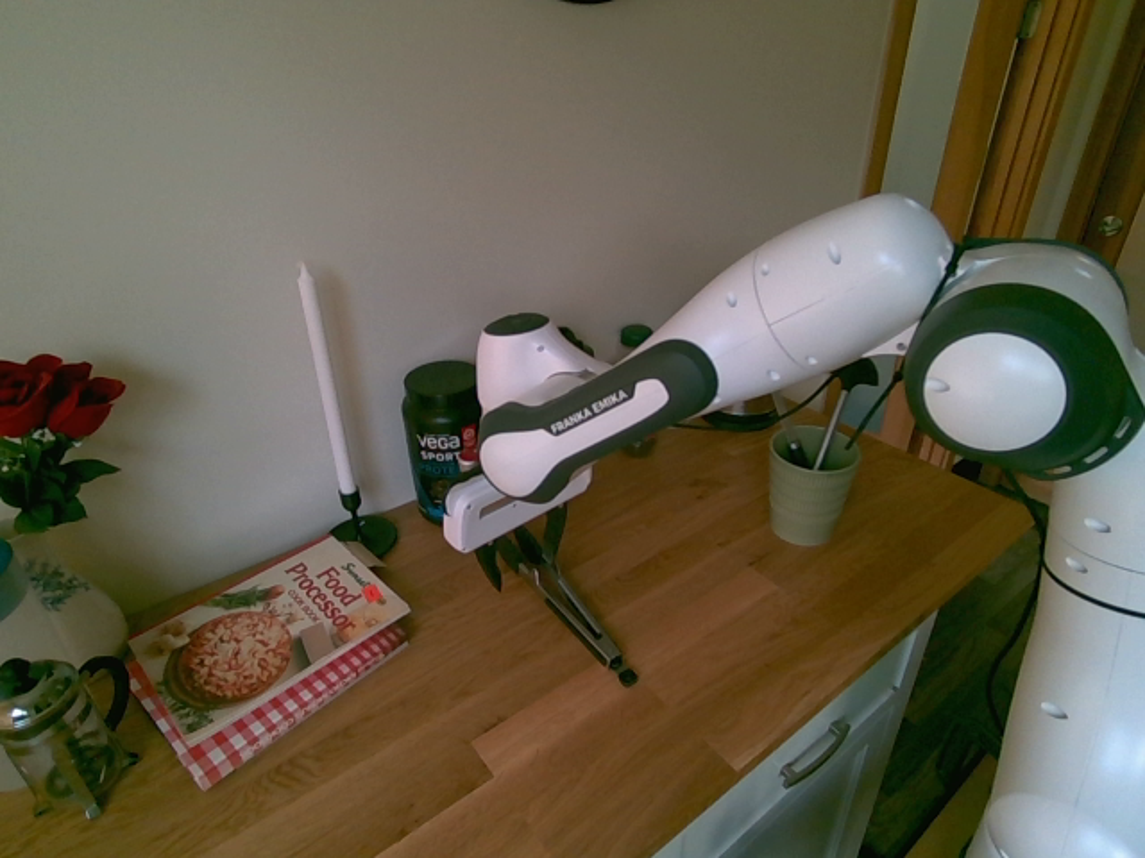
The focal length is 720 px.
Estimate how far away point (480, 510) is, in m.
0.796
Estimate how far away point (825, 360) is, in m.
0.512
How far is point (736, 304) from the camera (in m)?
0.526
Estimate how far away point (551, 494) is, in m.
0.650
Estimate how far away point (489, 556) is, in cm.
85.0
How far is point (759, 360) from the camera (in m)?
0.528
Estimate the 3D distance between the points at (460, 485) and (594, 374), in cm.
19.6
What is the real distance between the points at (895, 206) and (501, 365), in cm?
39.0
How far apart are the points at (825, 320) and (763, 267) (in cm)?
6.2
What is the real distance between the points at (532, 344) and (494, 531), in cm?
23.8
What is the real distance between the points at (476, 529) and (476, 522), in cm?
1.0
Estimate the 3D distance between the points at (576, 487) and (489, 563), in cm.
14.3
